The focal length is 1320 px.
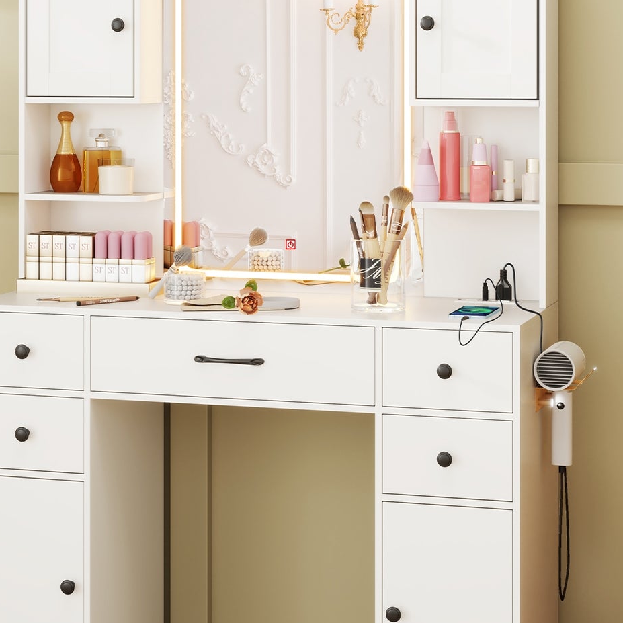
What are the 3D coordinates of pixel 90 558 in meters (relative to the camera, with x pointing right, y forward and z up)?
(-0.50, 2.99, -0.56)

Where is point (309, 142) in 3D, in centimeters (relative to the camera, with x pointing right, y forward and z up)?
(-1, 323, 41)

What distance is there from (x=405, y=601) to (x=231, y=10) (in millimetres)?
1475

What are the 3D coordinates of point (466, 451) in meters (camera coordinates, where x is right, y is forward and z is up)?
(0.32, 2.77, -0.29)

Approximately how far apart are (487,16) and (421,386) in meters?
0.84

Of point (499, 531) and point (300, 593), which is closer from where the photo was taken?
point (499, 531)

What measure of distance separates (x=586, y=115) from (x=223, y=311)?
98 cm

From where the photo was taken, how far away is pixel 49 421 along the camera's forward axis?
299 centimetres

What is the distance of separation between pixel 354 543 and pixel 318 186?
2.94 feet

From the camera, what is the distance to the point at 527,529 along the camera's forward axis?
2.83 m

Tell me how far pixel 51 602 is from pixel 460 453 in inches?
39.7

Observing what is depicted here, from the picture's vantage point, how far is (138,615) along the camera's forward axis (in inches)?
129

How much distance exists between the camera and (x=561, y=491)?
318cm

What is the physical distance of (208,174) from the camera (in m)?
3.30

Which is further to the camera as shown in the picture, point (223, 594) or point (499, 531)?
point (223, 594)

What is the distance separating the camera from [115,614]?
314 centimetres

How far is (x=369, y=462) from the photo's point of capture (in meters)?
3.29

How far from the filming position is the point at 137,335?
115 inches

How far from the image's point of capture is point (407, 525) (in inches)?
111

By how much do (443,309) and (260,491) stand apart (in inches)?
29.3

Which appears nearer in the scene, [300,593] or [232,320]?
[232,320]
